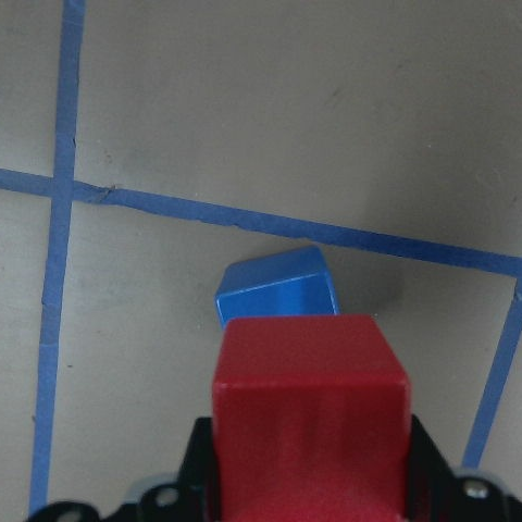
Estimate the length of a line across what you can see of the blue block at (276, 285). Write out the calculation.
True size ≈ 4.9 cm
Endpoints: (215, 293), (332, 278)
Apparent size = √((332 - 215)² + (293 - 278)²) = 118 px
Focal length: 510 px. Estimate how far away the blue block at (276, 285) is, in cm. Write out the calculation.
Distance from the camera = focal length · true size / apparent size = 510 · 4.9 / 118 = 21.2 cm
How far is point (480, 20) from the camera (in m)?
0.23
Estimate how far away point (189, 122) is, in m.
0.24
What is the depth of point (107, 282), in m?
0.26
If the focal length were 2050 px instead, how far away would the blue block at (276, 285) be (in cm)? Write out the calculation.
Distance from the camera = focal length · true size / apparent size = 2050 · 4.9 / 118 = 85.1 cm
